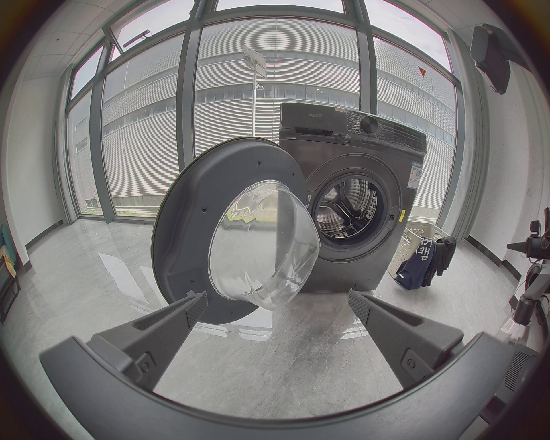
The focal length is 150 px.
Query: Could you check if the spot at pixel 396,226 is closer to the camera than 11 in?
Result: No
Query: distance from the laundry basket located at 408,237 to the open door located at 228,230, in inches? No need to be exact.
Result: 38 in
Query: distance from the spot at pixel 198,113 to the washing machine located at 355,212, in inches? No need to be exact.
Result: 56 in
